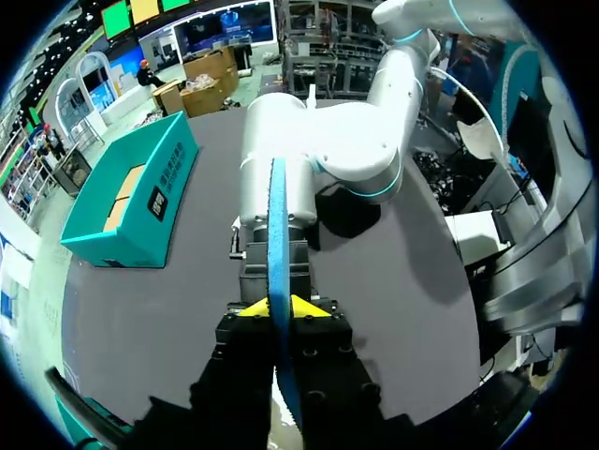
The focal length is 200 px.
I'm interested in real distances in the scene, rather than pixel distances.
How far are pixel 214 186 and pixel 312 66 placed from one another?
6.726 ft

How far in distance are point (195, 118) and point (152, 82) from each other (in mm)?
4582

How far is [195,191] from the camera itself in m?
0.433

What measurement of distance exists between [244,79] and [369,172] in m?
3.988

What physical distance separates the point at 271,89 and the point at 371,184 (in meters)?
3.095

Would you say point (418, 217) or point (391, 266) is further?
point (418, 217)

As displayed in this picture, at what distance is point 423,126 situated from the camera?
1886 millimetres

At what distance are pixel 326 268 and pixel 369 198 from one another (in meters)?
0.135

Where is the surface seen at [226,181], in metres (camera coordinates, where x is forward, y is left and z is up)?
(0.443, 0.155, 0.100)

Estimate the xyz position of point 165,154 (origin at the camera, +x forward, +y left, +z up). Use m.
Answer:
(0.345, 0.273, 0.150)

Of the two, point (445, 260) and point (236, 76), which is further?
point (236, 76)

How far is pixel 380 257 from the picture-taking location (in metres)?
0.327

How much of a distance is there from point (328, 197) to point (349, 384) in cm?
37.2

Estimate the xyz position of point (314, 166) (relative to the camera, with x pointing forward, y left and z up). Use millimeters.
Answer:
(240, -29, 72)

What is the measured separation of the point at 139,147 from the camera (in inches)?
17.81

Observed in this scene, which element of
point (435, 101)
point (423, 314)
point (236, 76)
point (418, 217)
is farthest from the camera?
point (236, 76)

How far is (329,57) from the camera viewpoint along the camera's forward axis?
145.0cm

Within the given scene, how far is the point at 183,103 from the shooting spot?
1.972m

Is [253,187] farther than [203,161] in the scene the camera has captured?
No

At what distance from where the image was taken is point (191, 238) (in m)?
0.366

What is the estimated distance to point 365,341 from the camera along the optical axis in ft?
0.834

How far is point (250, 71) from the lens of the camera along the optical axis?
2914 millimetres

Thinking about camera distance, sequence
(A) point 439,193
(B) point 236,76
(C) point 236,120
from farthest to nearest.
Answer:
(B) point 236,76
(A) point 439,193
(C) point 236,120
